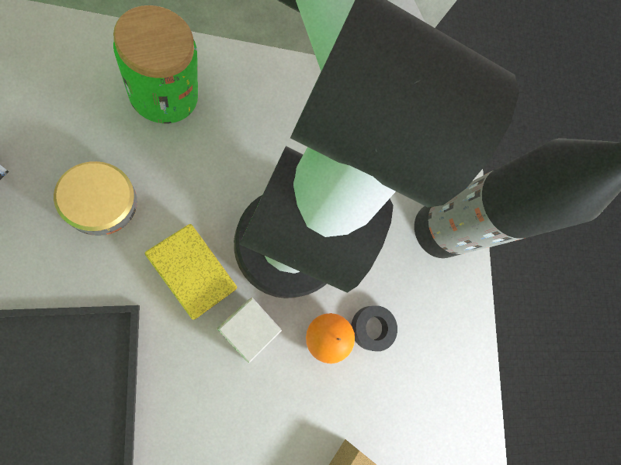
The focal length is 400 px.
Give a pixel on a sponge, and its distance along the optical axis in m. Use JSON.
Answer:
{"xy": [191, 271], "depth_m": 0.479}

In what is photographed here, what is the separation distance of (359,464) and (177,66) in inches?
19.47

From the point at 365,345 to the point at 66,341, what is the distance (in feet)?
1.17

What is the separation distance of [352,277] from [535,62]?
182.1cm

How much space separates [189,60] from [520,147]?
152.8 centimetres

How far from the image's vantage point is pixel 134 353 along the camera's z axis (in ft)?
1.52

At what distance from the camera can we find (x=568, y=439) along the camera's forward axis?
4.560 feet

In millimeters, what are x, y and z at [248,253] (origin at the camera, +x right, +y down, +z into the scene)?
(-77, 26, 497)

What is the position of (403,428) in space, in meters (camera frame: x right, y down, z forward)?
(0.124, 0.263, 0.536)

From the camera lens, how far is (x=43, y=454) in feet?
1.40

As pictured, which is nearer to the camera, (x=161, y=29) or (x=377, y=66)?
(x=377, y=66)

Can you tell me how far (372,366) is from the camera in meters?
0.54

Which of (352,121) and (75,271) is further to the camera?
(75,271)

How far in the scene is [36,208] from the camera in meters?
0.48

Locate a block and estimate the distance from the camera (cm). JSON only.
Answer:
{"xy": [249, 329], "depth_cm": 46.1}

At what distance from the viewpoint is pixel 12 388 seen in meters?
0.43

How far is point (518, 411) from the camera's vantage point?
4.471 feet

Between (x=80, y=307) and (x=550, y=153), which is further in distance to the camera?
(x=80, y=307)

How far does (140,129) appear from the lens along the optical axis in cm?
53.0

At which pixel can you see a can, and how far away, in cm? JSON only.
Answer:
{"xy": [95, 198], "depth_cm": 46.4}
